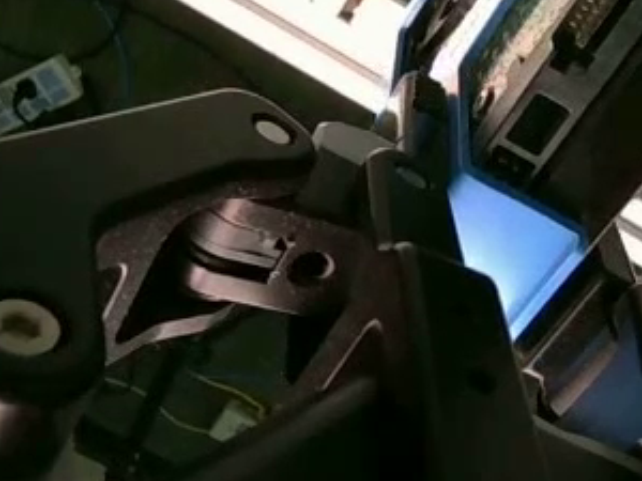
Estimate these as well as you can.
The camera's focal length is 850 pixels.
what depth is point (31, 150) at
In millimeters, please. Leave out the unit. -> 91
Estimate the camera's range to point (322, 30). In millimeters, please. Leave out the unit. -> 456
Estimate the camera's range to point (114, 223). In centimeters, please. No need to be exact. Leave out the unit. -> 9
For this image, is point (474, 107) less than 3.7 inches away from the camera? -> No.
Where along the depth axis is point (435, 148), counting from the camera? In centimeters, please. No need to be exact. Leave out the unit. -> 14
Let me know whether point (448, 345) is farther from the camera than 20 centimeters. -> No.
